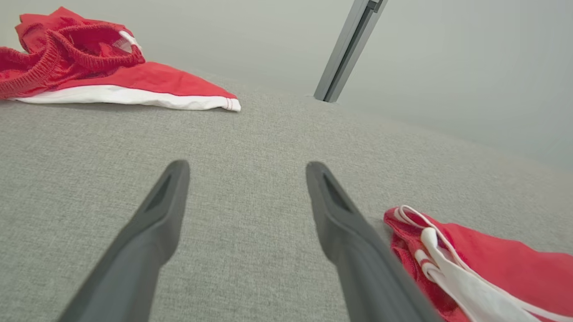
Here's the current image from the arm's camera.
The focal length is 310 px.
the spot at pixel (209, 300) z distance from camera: 19cm
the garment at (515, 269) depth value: 27cm
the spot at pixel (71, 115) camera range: 27cm
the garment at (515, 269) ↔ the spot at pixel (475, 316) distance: 9cm
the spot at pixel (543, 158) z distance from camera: 90cm
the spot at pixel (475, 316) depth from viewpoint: 21cm
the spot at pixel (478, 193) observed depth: 38cm
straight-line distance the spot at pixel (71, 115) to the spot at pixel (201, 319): 23cm
